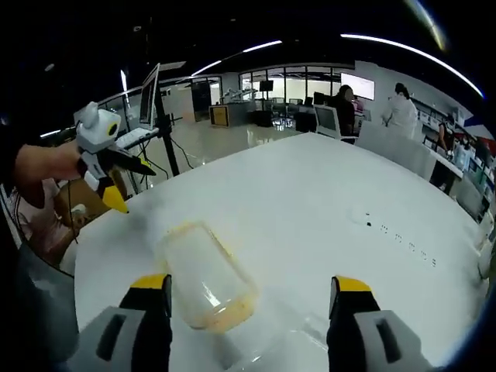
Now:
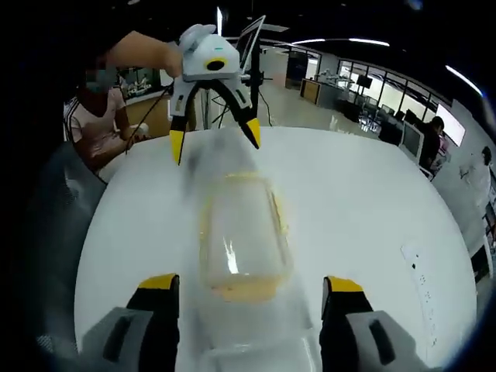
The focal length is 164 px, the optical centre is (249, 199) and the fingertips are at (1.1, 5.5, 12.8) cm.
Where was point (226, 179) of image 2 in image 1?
[169, 235]
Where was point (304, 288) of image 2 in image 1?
[276, 292]
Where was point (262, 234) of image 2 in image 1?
[217, 267]
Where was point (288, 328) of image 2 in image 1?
[281, 326]
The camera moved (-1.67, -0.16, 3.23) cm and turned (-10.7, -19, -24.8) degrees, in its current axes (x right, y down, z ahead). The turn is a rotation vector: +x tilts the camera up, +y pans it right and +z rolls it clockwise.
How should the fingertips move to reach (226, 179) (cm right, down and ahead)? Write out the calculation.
In image 1: (169, 235)
Lens distortion: small
With the camera's turn undone = (169, 235) rotated by (10.7, 19, 24.8) degrees = (227, 181)
Disparity in y = 181 - 179 = 2 px, too small to triangulate
Depth by eye ≈ 29.3 cm
Right of the camera = (x - centre x) × depth / focal length = (226 - 249) × 29.3 / 164 = -4.1 cm
Down from the camera = (y - centre y) × depth / focal length = (179 - 199) × 29.3 / 164 = -3.6 cm
From the fingertips = (right, down, depth) - fingertips = (-4.1, -3.6, 29.3) - (1.1, 5.5, 12.8) = (-5.2, -9.1, 16.5) cm
Would the fingertips close on that exact spot? no
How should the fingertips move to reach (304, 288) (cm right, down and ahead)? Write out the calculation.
In image 1: (276, 292)
Lens distortion: too large to triangulate
Depth by eye ≈ 16.8 cm
Right of the camera ≈ 6.7 cm
Down from the camera ≈ 10.8 cm
From the fingertips = (right, down, depth) - fingertips = (6.7, 10.8, 16.8) - (1.1, 5.5, 12.8) = (5.6, 5.3, 4.0) cm
Would the fingertips close on that exact spot? no
